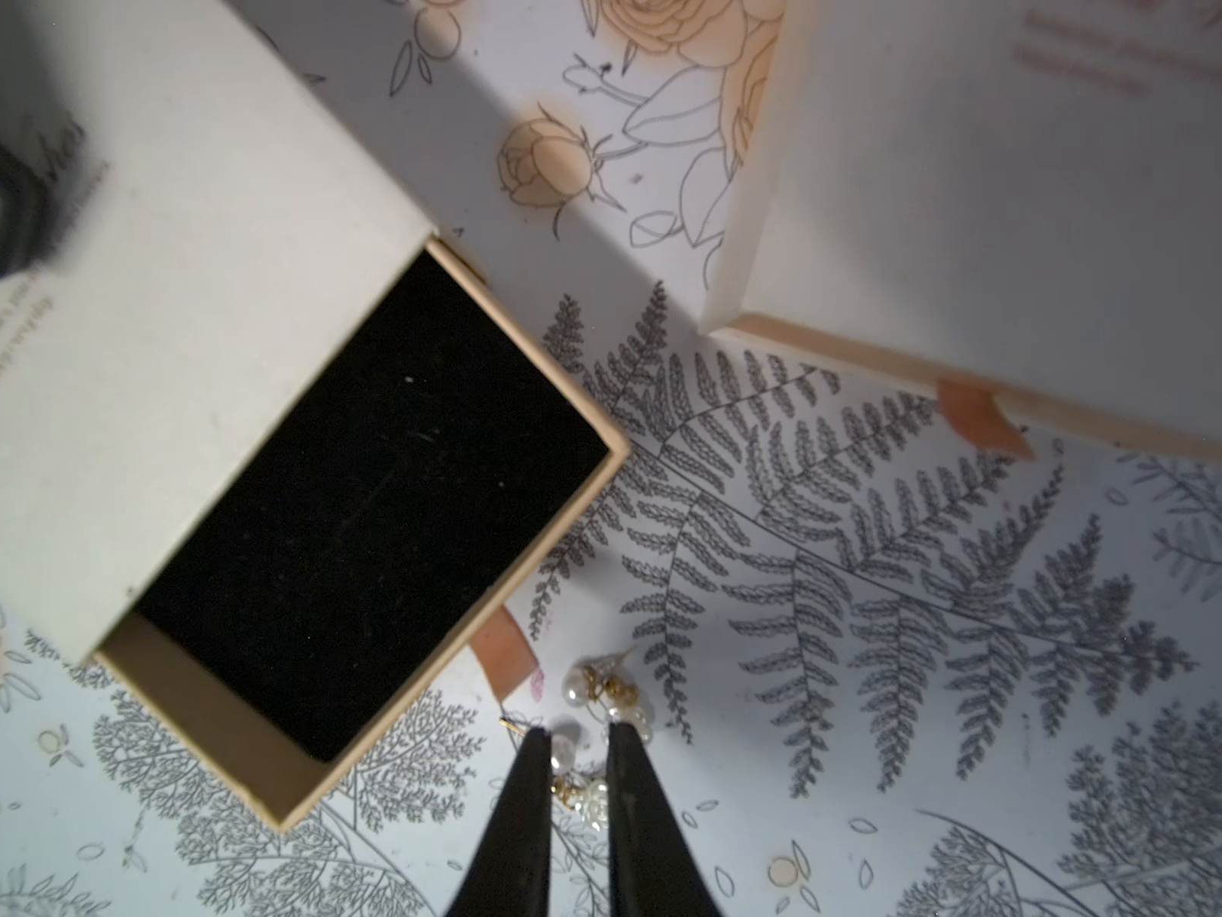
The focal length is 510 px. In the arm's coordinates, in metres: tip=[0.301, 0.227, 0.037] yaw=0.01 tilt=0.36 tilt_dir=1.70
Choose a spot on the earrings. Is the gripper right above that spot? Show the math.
Earrings: pixel (606, 689)
Where the gripper would land: (582, 685)
Gap right in the image ≈ 0.006 m
Gap up in the image ≈ 0.000 m
Image right, in the arm's axes = (cos(yaw), sin(yaw)) = (cos(0.01), sin(0.01)) = (1.000, 0.010)
Image up, in the arm's axes = (-sin(yaw), cos(yaw)) = (-0.010, 1.000)
Move = gap right · image right + gap up · image up = 0.006 · (1.000, 0.010) + 0.000 · (-0.010, 1.000) = (0.006, 0.000) m
New position = tip + move = (0.301, 0.227) + (0.006, 0.000) = (0.307, 0.227) m
Length of the move = √(0.006² + 0.000²) = 0.006 m
Lined up (within 0.02 m)? 0.006 < 0.02, so yes
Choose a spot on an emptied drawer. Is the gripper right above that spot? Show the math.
Emptied drawer: pixel (373, 510)
Where the gripper would land: (582, 685)
Gap right in the image ≈ -0.039 m
Gap up in the image ≈ 0.042 m
Image right, in the arm's axes = (cos(yaw), sin(yaw)) = (cos(0.01), sin(0.01)) = (1.000, 0.010)
Image up, in the arm's axes = (-sin(yaw), cos(yaw)) = (-0.010, 1.000)
Move = gap right · image right + gap up · image up = -0.039 · (1.000, 0.010) + 0.042 · (-0.010, 1.000) = (-0.039, 0.042) m
New position = tip + move = (0.301, 0.227) + (-0.039, 0.042) = (0.262, 0.269) m
Length of the move = √((-0.039)² + 0.042²) = 0.057 m
Lined up (within 0.02 m)? 0.057 ≥ 0.02, so no
